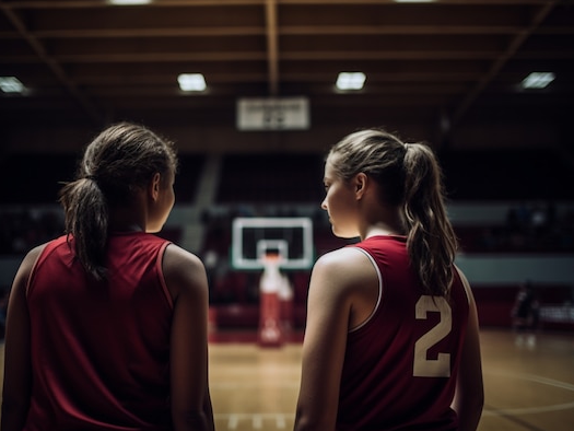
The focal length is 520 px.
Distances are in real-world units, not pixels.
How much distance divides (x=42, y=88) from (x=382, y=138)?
52.8 feet

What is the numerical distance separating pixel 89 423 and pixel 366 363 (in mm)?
697

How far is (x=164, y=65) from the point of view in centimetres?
1383

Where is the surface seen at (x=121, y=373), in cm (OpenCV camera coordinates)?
(-41, 39, 127)

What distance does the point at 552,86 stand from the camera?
15.7 metres

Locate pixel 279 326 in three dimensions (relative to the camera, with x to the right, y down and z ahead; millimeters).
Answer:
(-153, 2180, 10162)

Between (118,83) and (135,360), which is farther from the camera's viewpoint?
(118,83)

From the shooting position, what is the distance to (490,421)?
4336 millimetres

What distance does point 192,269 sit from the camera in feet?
4.26

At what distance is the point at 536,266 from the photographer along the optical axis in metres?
14.8

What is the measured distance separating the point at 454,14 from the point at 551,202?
783 cm

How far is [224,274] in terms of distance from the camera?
14864mm

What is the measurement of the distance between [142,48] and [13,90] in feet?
17.9

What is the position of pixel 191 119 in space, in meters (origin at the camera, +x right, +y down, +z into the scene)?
(-3.51, -3.53, 18.94)

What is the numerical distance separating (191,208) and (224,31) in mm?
7519

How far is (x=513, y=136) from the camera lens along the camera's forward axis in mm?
19931

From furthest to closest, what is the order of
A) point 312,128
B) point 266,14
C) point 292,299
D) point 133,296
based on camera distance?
point 312,128 > point 292,299 > point 266,14 > point 133,296

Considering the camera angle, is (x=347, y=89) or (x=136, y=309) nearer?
(x=136, y=309)

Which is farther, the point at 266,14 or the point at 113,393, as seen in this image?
the point at 266,14

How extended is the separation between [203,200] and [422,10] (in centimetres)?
985

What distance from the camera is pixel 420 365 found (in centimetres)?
133

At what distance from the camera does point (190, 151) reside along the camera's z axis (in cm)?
1978

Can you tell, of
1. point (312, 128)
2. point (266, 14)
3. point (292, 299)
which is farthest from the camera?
point (312, 128)
